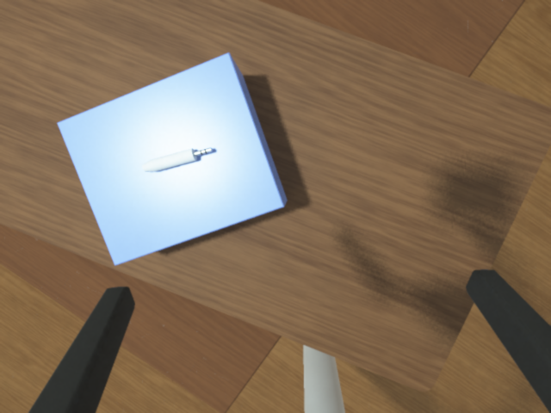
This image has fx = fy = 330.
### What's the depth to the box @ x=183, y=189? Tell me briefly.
Around 25.1 cm.

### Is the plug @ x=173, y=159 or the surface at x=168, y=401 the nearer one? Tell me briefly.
Going with the plug @ x=173, y=159.

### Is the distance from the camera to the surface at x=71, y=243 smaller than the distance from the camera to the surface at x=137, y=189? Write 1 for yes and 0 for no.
0

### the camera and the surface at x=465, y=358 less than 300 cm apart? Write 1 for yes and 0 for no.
1

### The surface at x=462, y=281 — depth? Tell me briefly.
30.0 cm, roughly.

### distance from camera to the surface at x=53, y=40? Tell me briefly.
Approximately 30.4 cm.

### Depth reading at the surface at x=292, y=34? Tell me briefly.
That's 28.8 cm.

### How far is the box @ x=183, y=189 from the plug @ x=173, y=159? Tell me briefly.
The distance is about 2.5 cm.

